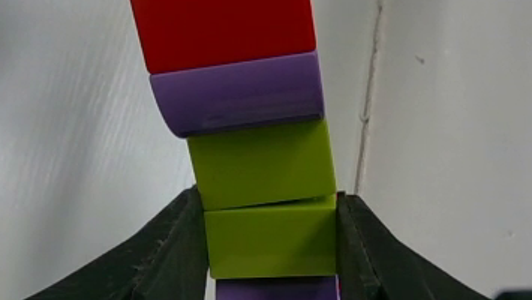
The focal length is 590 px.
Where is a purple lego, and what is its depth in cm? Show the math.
Location: (279, 89)
Edges: (160, 107), (322, 84)
Size in the image = sqrt((322 - 160)^2 + (107 - 84)^2) = 164 px
Real size: about 3.1 cm
Depth = focal length * real size / size in the image = 590 * 3.1 / 164 = 11.2 cm
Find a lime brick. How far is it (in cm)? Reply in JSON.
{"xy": [279, 239], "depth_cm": 13.8}
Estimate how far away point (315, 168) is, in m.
0.130
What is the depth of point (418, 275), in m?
0.091
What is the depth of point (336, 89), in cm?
41.7
